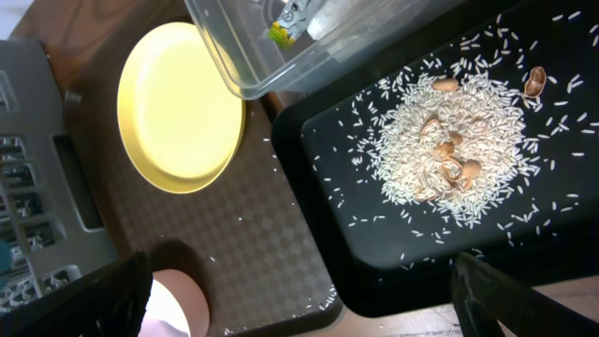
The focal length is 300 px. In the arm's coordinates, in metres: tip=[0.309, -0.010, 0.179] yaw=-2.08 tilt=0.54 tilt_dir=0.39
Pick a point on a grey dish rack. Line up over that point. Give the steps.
Grey dish rack: at (52, 232)
Spot straight below the gripper: (388, 188)
Gap right in the image ≈ -0.396 m
Gap up in the image ≈ -0.079 m
Image right, in the arm's axes = (cos(yaw), sin(yaw)) = (cos(-2.08), sin(-2.08)) = (-0.487, -0.873)
Image up, in the arm's axes = (-sin(yaw), cos(yaw)) = (0.873, -0.487)
Move = gap right × image right + gap up × image up = -0.396 × (-0.487, -0.873) + (-0.079) × (0.873, -0.487) = (0.124, 0.384) m
Goal = tip + move = (0.309, -0.010) + (0.124, 0.384) = (0.433, 0.374) m
Distance to move = √(0.124² + 0.384²) = 0.404 m
Lined up to begin with (within 0.02 m)? 0.404 ≥ 0.02, so no
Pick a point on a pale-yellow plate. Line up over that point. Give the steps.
Pale-yellow plate: at (182, 113)
Spot straight below the gripper: (388, 188)
Gap right in the image ≈ -0.232 m
Gap up in the image ≈ 0.070 m
Image right, in the arm's axes = (cos(yaw), sin(yaw)) = (cos(-2.08), sin(-2.08)) = (-0.487, -0.873)
Image up, in the arm's axes = (-sin(yaw), cos(yaw)) = (0.873, -0.487)
Move = gap right × image right + gap up × image up = -0.232 × (-0.487, -0.873) + 0.070 × (0.873, -0.487) = (0.174, 0.168) m
Goal = tip + move = (0.309, -0.010) + (0.174, 0.168) = (0.483, 0.158) m
Distance to move = √(0.174² + 0.168²) = 0.242 m
Lined up to begin with (within 0.02 m)? 0.242 ≥ 0.02, so no
